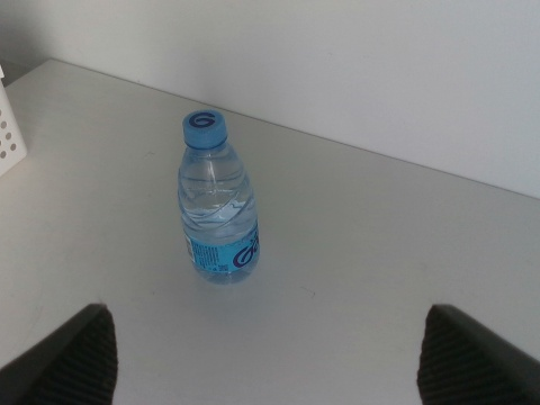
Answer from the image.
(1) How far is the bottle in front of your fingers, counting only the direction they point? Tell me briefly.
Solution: 27 centimeters in the pointing direction.
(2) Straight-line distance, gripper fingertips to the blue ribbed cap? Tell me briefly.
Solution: 27 centimeters.
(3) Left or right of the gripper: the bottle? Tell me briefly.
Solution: Should be left.
